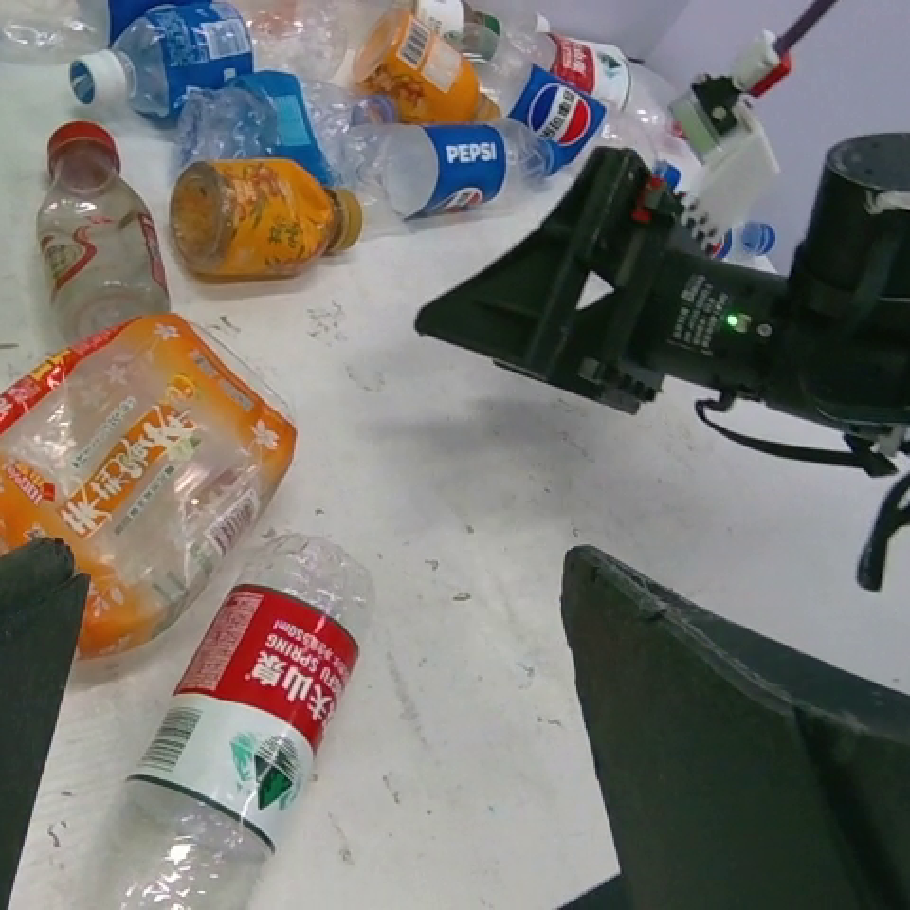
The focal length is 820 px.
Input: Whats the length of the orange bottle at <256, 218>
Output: ~4.8in
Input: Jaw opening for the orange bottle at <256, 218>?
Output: ~2.6in
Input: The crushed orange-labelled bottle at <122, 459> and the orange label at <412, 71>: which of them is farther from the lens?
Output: the orange label
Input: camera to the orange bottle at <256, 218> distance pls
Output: ~18.2in
